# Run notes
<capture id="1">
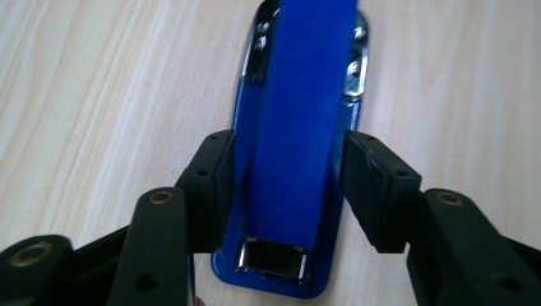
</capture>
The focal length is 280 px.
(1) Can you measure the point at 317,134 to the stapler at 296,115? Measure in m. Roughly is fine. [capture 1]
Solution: 0.01 m
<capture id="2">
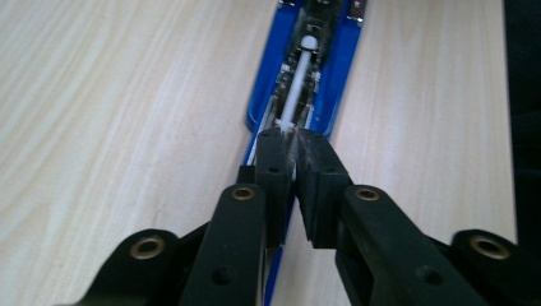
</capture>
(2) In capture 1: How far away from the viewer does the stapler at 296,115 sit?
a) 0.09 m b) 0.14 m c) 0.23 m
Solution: a
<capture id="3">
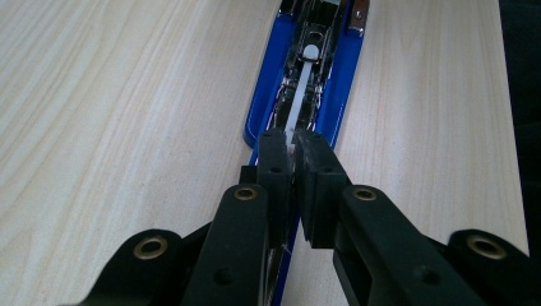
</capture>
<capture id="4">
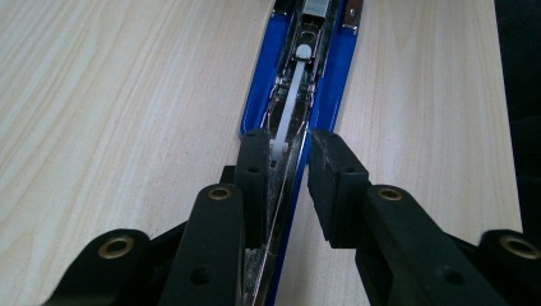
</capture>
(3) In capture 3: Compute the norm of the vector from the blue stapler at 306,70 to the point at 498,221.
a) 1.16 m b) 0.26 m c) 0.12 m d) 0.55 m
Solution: c
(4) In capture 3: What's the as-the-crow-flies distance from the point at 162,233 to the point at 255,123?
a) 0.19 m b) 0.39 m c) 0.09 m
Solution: c
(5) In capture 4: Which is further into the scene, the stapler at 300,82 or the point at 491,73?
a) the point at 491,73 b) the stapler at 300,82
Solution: a
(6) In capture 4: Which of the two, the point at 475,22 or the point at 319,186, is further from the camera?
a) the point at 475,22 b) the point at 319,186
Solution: a
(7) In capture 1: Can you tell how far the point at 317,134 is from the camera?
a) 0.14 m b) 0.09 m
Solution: b
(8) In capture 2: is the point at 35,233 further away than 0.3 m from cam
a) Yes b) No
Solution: b
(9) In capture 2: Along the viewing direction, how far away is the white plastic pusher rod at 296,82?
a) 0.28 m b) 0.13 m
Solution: b
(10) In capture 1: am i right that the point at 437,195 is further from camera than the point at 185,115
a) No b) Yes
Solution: a
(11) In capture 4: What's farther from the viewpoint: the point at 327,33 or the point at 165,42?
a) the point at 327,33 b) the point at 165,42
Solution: b
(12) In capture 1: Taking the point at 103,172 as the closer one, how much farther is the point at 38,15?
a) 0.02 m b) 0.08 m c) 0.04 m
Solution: a
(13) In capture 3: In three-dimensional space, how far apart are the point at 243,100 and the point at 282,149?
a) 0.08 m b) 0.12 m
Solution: a
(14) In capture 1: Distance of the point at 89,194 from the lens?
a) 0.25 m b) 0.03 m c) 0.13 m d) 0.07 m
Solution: c
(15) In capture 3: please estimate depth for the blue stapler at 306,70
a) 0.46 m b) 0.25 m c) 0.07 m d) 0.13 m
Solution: d
